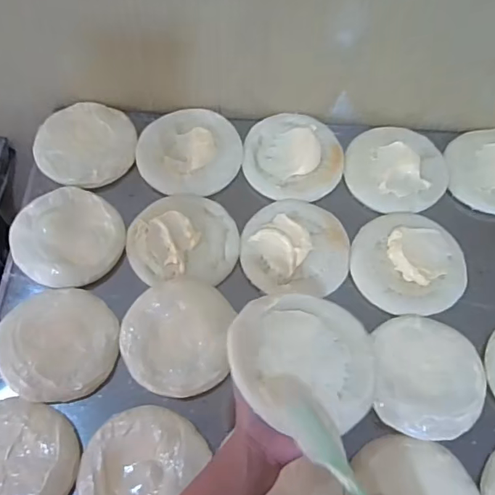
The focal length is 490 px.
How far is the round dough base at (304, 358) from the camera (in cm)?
47.3
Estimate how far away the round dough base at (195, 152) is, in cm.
71.7
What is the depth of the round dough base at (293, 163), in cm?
71.6
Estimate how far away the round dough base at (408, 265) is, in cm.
64.6
